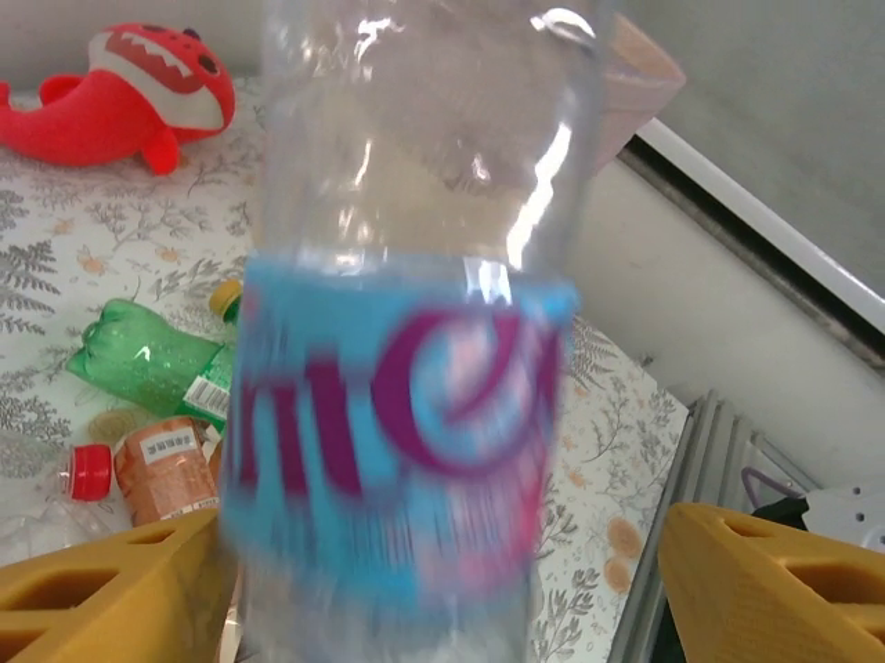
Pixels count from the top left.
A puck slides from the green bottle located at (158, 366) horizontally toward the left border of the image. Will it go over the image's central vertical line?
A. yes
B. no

B.

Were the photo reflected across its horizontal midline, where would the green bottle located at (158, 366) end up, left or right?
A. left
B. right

A.

